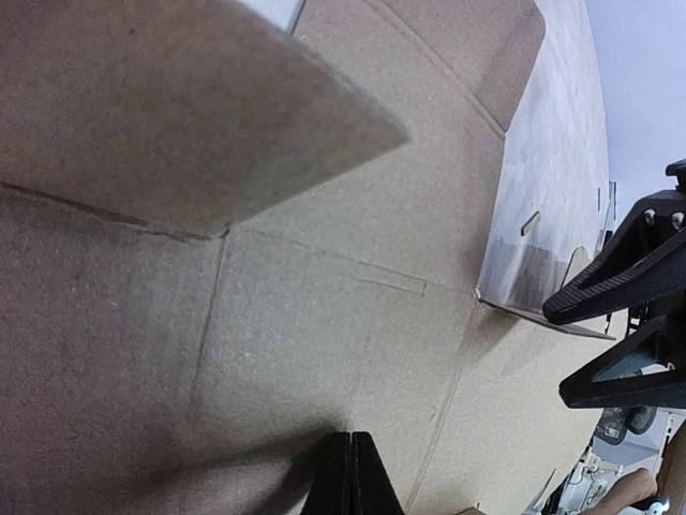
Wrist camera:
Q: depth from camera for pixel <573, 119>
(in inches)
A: It's roughly 10.0 in from the lens.
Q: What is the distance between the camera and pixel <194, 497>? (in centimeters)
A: I'd estimate 6.7 cm.
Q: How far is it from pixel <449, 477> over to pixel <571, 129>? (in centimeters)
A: Around 26.1 cm, point to point.
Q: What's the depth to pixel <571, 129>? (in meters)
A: Depth: 0.249 m.
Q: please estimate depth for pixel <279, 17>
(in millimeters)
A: I'd say 63 mm.
